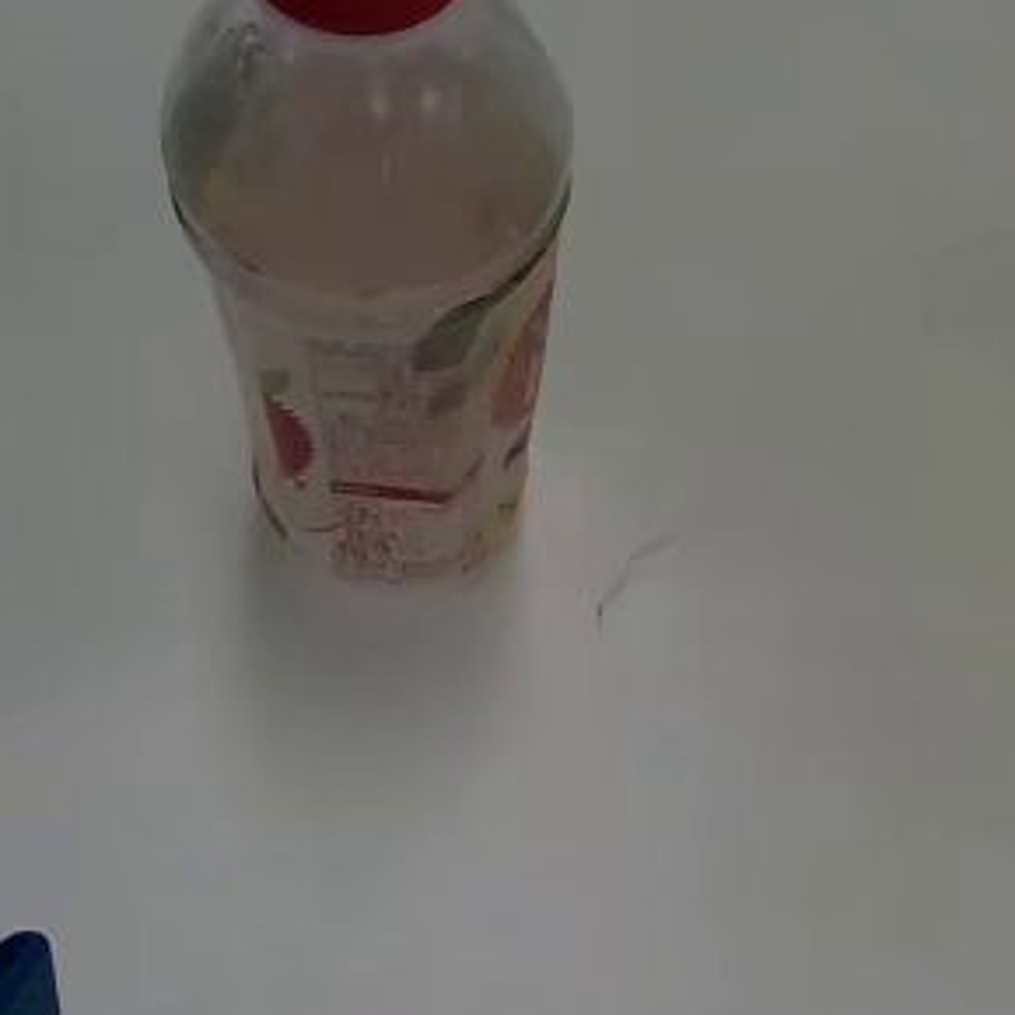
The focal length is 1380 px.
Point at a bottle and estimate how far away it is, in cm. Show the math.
Location: (372, 183)
Edge pixels: (165, 127), (563, 186)
Size in the image = √((563 - 165)² + (186 - 127)²) = 402 px
Actual size ≈ 6.2 cm
Depth = focal length × actual size / size in the image = 1380 × 6.2 / 402 = 21.3 cm
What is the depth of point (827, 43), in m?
0.430
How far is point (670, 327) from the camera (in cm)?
38.7
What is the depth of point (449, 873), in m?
0.327
